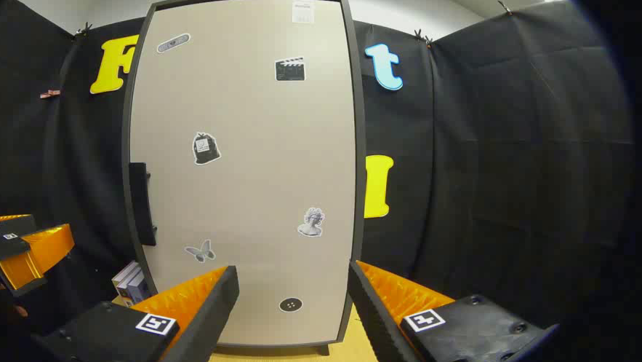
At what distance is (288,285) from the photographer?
0.35 m

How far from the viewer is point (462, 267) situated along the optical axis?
76.4 cm

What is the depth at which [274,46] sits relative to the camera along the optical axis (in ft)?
0.93

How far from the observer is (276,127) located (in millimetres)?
306

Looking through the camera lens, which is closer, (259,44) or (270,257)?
(259,44)

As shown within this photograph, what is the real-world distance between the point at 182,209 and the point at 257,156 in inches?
5.78

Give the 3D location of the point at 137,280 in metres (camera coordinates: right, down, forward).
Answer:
(-0.409, 0.281, 0.370)

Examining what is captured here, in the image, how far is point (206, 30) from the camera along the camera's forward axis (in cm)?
25.5

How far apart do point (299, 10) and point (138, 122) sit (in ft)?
1.07

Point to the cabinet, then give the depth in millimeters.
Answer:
(246, 185), 312 millimeters

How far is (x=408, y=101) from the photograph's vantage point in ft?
3.16

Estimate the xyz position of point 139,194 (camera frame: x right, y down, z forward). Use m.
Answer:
(-0.270, 0.030, 0.272)

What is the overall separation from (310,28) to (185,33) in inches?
7.89

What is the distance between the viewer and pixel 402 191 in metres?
1.03

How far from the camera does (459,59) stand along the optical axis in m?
0.76

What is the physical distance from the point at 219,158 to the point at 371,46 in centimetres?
96.8

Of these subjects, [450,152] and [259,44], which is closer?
[259,44]
